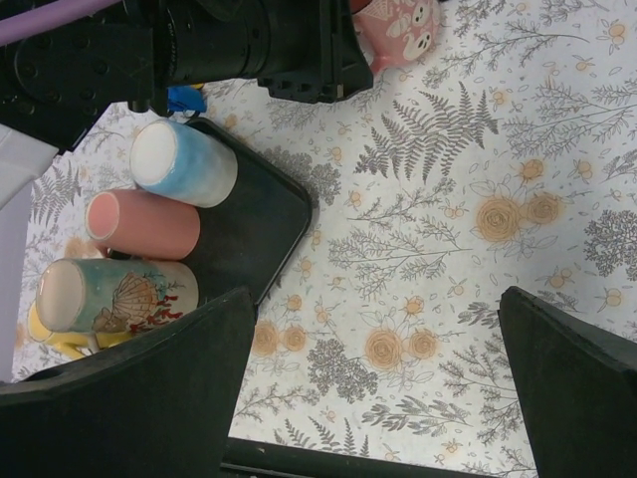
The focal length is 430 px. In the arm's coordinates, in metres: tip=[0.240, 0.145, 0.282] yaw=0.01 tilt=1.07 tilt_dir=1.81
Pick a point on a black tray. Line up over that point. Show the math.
Black tray: at (251, 229)
Where the gripper would land: (493, 302)
Gap right in the picture ≈ -0.278 m
Gap up in the picture ≈ 0.090 m
Picture right, in the arm's axes = (cos(yaw), sin(yaw)) = (cos(0.01), sin(0.01)) = (1.000, 0.010)
Picture up, in the arm's axes = (-sin(yaw), cos(yaw)) = (-0.010, 1.000)
Move = gap right · picture right + gap up · picture up = -0.278 · (1.000, 0.010) + 0.090 · (-0.010, 1.000) = (-0.279, 0.087) m
New position = tip + move = (0.240, 0.145) + (-0.279, 0.087) = (-0.039, 0.232) m
Distance to move = √((-0.279)² + 0.087²) = 0.292 m
Already lined up (within 0.02 m)? 0.292 ≥ 0.02, so no
